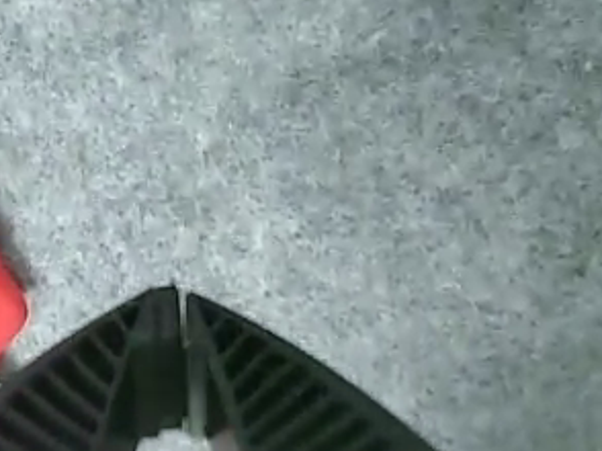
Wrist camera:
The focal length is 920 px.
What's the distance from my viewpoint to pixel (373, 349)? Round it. Measured from the camera, pixel (373, 349) is 0.23 m away.
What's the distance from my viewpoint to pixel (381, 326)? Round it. Measured from the camera, pixel (381, 326) is 0.23 m away.
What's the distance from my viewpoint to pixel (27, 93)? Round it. Measured from the camera, pixel (27, 93) is 0.21 m away.
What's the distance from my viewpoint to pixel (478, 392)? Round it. Measured from the camera, pixel (478, 392) is 0.24 m away.
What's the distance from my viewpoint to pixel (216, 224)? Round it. Measured from the camera, pixel (216, 224) is 0.22 m away.
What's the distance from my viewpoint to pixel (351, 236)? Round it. Measured from the camera, pixel (351, 236) is 0.22 m away.
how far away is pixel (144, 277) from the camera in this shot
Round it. The distance between the lens and pixel (144, 277) is 0.22 m.
